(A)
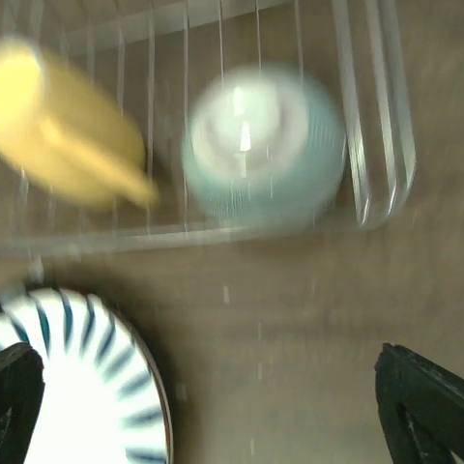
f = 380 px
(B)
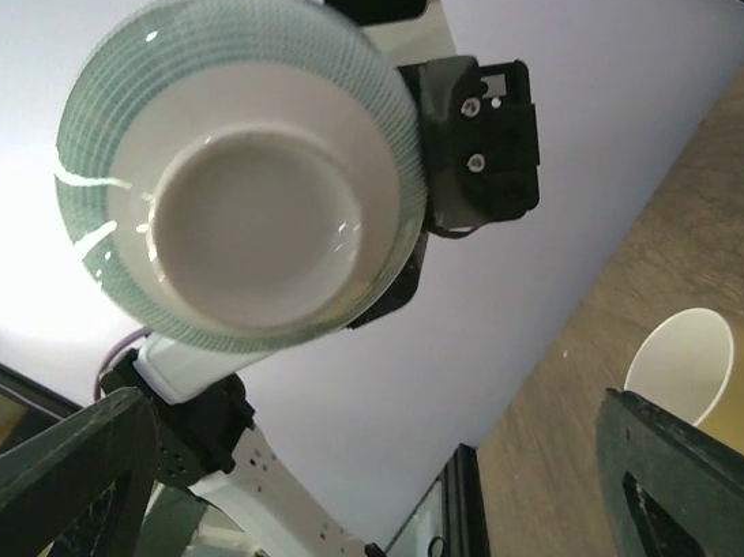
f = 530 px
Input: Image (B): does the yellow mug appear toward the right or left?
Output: Right
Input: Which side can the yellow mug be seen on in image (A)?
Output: Left
